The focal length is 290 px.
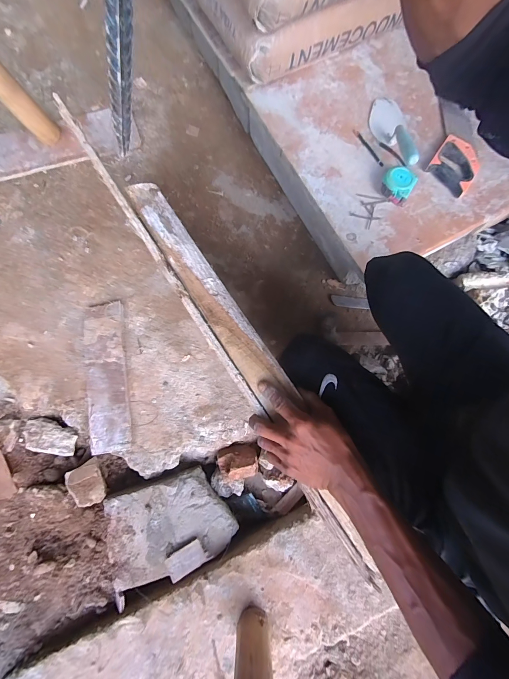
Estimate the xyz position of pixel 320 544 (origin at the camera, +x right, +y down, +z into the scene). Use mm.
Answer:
(147, 459, 649)

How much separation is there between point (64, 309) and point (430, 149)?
42.88 inches

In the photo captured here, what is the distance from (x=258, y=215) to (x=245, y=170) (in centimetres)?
15.9

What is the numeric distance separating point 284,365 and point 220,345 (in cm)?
10.2

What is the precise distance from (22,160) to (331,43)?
3.048 ft

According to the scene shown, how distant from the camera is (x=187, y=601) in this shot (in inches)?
24.85

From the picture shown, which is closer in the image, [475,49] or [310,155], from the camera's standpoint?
[475,49]

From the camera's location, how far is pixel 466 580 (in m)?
0.372

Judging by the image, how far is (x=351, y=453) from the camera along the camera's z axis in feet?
1.183

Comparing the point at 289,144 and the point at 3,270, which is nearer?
the point at 289,144

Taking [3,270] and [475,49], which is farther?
[3,270]

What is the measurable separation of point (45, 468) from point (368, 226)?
1026 mm

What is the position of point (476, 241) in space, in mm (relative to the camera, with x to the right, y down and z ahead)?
(672, -298, 876)

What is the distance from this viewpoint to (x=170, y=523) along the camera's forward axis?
68.7 cm

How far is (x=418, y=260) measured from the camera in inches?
19.98

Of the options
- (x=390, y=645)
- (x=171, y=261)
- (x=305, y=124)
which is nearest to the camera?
(x=171, y=261)

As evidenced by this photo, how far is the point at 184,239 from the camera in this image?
0.476 m

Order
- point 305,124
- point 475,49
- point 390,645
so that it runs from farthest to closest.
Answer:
1. point 305,124
2. point 390,645
3. point 475,49

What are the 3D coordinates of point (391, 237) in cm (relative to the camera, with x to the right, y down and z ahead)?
(33.4, -24.9, 70.4)

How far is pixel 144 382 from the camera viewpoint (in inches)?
30.10

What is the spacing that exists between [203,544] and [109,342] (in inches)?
21.51

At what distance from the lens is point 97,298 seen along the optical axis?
2.685 ft

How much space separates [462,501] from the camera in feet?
0.964
